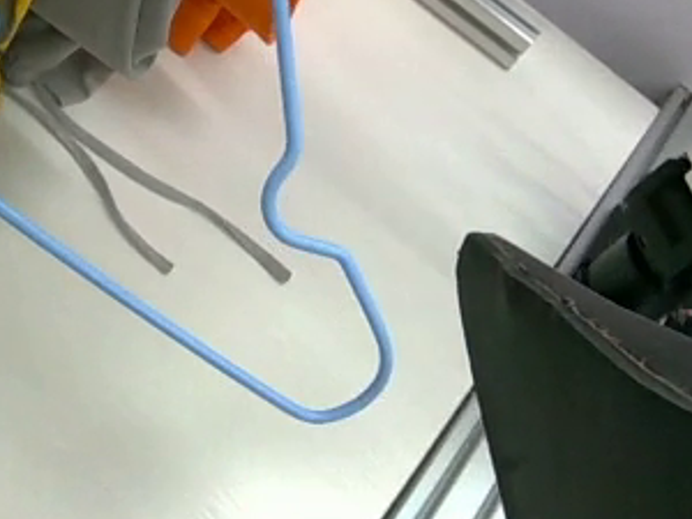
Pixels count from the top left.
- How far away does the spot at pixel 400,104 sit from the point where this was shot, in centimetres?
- 76.2 cm
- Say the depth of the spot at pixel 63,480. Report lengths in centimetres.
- 49.8 cm
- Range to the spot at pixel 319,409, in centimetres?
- 58.5 cm
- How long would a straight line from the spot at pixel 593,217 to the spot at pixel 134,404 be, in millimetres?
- 431 mm
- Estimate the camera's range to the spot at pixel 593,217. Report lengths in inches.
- 31.0 in
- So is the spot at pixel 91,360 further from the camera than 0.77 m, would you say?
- No
